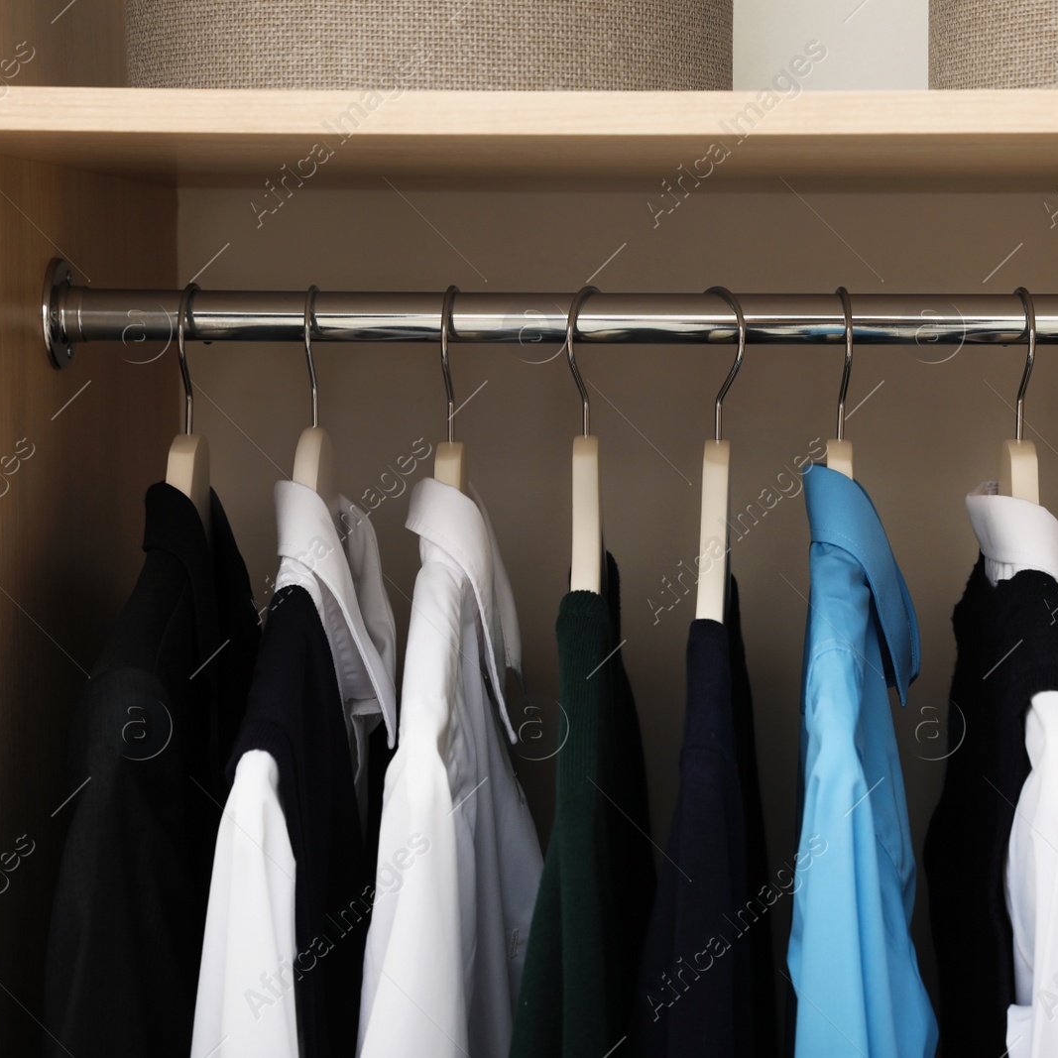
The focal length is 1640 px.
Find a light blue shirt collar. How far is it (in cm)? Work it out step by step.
Location: (876, 558)
Edge pixels: (818, 463), (916, 673)
Size in pixels = sqrt((916 - 818)^2 + (673 - 463)^2) = 232 px
Real size: about 9.8 cm
Distance = focal length * real size / size in pixels = 1640 * 9.8 / 232 = 69.3 cm
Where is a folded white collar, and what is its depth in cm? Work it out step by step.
Location: (342, 598)
Edge pixels: (292, 481), (393, 741)
Size in pixels = sqrt((393 - 292)^2 + (741 - 481)^2) = 279 px
Real size: about 12.1 cm
Distance = focal length * real size / size in pixels = 1640 * 12.1 / 279 = 71.1 cm
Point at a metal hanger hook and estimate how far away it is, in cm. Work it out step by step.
Location: (444, 357)
Edge pixels: (448, 288), (448, 443)
Size in pixels = 443 - 288 = 155 px
Real size: about 7.0 cm
Distance = focal length * real size / size in pixels = 1640 * 7.0 / 155 = 74.1 cm
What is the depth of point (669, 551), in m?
0.923
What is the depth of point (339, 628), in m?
0.709
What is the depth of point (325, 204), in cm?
90.2
